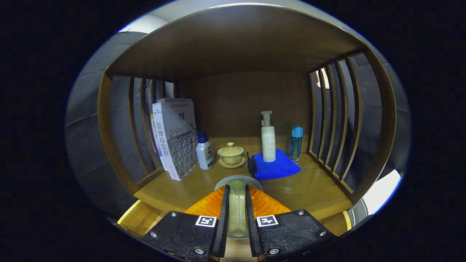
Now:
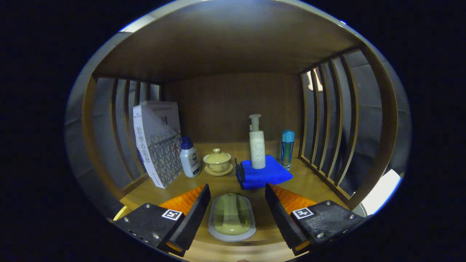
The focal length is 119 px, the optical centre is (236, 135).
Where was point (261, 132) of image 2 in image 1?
[272, 127]
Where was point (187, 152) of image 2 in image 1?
[203, 145]
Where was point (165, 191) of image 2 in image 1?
[181, 183]
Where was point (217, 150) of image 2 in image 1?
[231, 143]
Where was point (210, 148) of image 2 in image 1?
[225, 142]
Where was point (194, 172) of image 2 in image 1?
[209, 165]
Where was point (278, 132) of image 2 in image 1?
[288, 128]
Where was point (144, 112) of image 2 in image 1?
[163, 109]
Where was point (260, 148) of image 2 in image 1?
[271, 142]
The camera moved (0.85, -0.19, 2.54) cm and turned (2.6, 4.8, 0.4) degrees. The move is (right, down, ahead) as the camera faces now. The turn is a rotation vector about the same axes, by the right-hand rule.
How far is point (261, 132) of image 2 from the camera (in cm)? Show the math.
Same point in image 1: (272, 127)
Lens distortion: small
Without the rotation = (272, 127) rotated by (-2.6, -4.8, -0.4) degrees = (261, 132)
Parallax in x = 261 − 261 = 0 px, too small to triangulate
Estimated depth ≈ 32.6 cm
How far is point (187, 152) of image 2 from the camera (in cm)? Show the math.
Same point in image 1: (203, 145)
Lens distortion: small
Without the rotation = (203, 145) rotated by (-2.6, -4.8, -0.4) degrees = (192, 151)
Parallax in x = 192 − 187 = 5 px, too small to triangulate
Estimated depth ≈ 29.4 cm
